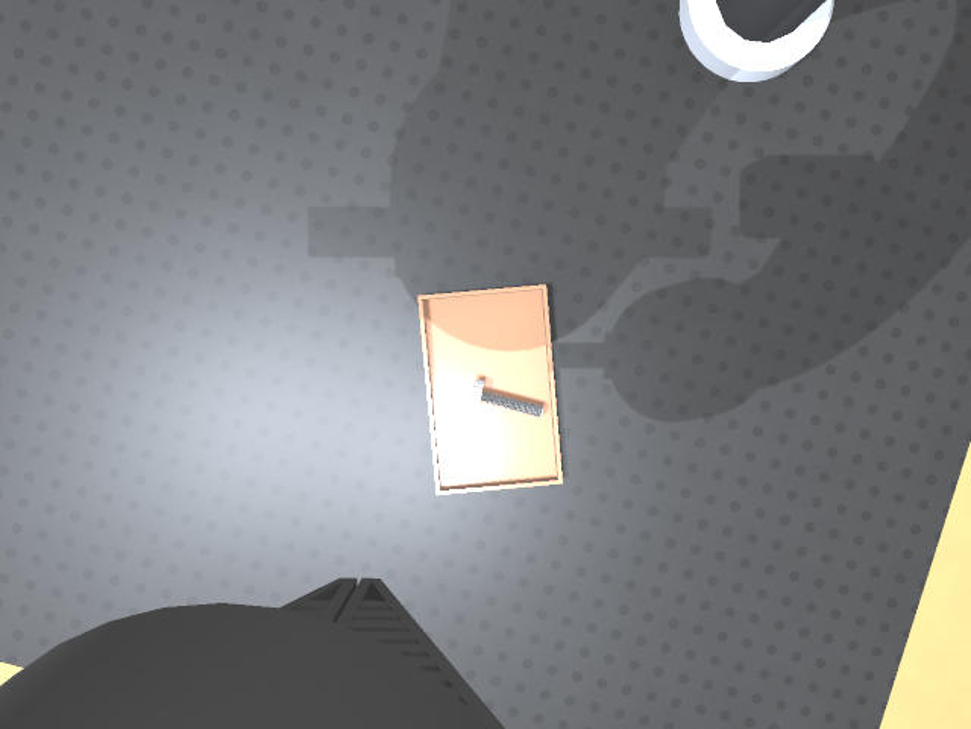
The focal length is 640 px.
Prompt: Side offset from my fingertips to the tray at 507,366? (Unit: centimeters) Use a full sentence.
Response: The off-center distance of the tray at 507,366 from the gripper centerline is 4.3 centimeters to the right.

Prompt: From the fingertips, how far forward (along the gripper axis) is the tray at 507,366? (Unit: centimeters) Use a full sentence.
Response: In the pointing direction, the distance still to close between the jaws and the tray at 507,366 is 26.8 centimeters.

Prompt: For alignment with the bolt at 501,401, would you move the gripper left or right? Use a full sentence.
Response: The bolt at 501,401 is positioned to the gripper's right.

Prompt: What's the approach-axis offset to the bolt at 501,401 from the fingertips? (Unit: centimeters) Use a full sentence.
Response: Moving straight along its axis, the tool tip reaches the level of the bolt at 501,401 after 25.5 centimeters.

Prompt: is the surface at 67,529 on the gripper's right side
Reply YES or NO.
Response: NO

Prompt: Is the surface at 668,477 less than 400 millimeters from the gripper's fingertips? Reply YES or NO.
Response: YES

